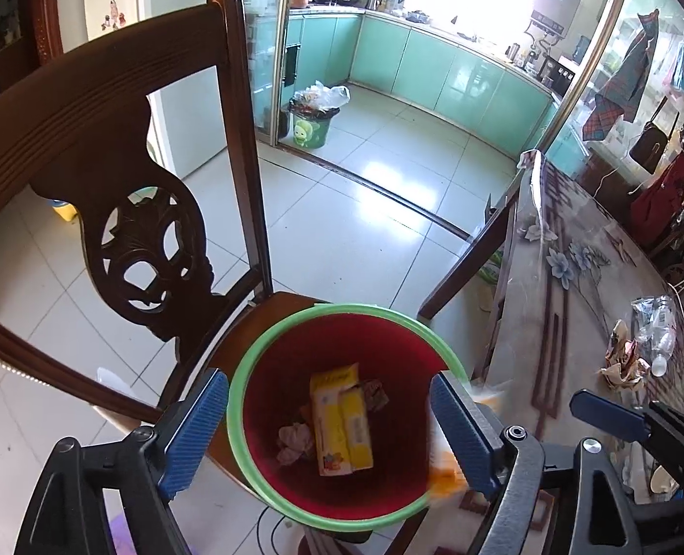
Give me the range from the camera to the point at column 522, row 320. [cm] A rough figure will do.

28 cm

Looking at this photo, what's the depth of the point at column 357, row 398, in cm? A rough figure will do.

38 cm

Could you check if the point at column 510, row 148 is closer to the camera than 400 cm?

yes

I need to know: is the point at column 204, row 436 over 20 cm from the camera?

no

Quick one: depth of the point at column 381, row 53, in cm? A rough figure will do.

199 cm

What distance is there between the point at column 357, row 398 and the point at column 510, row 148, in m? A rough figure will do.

2.60 m

